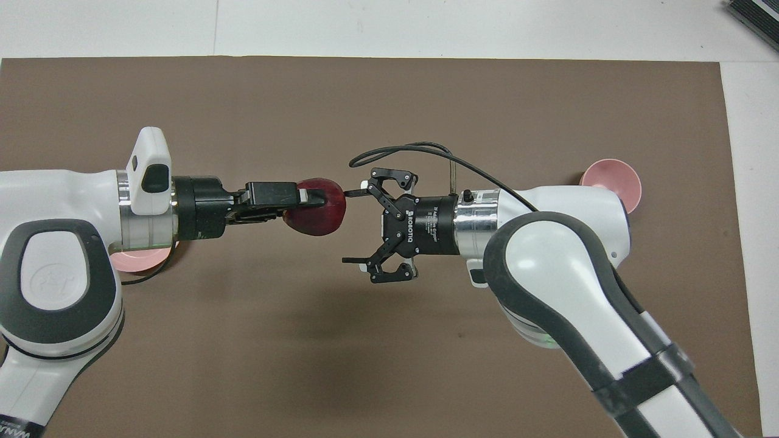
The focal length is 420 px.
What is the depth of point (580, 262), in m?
0.337
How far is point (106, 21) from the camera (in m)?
0.941
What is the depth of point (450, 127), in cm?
91.6
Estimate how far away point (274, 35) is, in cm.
93.6
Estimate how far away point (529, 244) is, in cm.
34.9
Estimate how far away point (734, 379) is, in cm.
84.8
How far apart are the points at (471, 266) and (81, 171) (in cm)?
85.8
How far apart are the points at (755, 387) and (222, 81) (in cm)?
128.9
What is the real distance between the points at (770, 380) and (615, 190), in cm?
48.8
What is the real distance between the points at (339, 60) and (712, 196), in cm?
86.2
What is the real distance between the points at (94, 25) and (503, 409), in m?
1.214
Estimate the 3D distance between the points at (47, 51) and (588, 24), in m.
1.225
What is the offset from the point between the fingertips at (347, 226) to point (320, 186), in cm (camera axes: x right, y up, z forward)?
-3.2, 5.4, -3.7
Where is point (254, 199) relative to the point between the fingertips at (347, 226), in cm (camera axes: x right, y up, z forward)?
-9.0, 3.2, -12.8
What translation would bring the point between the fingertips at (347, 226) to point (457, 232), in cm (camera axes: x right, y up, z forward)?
14.2, -0.5, -9.2
